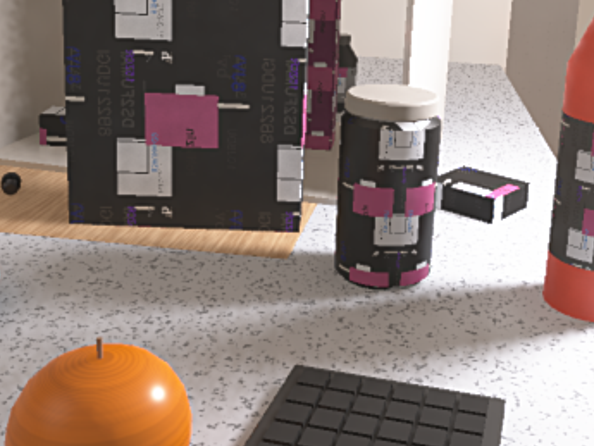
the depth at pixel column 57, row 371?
412 mm

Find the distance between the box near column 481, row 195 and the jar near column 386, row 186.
207 mm

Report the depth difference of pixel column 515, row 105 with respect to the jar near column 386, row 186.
677 mm

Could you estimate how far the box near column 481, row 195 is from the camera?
808 mm

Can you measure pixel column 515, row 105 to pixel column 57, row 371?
1037 mm

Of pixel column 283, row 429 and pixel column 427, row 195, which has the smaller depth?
pixel column 283, row 429

